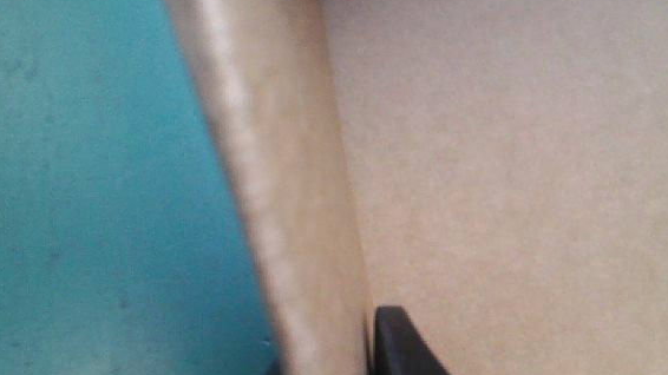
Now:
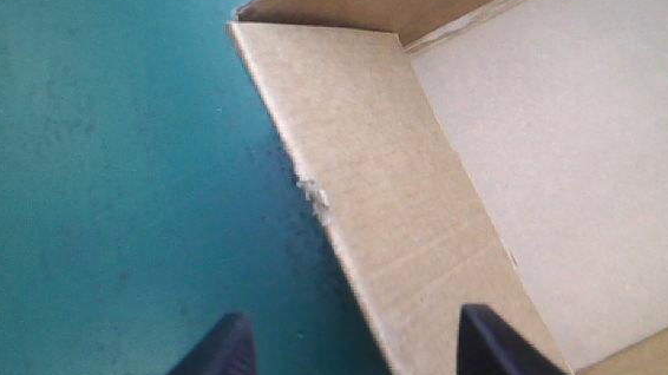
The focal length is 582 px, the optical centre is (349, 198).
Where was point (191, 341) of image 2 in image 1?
[132, 341]
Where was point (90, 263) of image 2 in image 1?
[10, 240]
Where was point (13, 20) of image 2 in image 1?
out of view
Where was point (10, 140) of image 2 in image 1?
out of view
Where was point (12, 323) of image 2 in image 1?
out of view
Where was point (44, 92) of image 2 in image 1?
out of view
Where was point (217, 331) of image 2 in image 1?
on the gripper
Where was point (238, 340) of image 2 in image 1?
on the gripper
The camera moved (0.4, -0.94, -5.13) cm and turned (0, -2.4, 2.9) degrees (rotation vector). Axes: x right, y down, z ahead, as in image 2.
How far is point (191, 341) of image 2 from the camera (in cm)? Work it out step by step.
Match in image 1: (132, 341)
Lens distortion: small
With the camera's turn undone = (132, 341) rotated by (0, 2.4, -2.9) degrees = (167, 349)
Disparity in x = 167 - 191 = -24 px
Pixels from centre = 167 - 349 = -182 px
Depth = (focal length * move right - pixels from centre * move ahead) / disparity = (582 * 0.4 - (-182) * (-5.13)) / (-24) = (232.8 - 933.66) / (-24) = -700.86 / (-24) = 29.2 cm
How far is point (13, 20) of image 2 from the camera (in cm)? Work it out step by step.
Match in image 1: out of view, so can't triangulate
Depth: about 31.5 cm
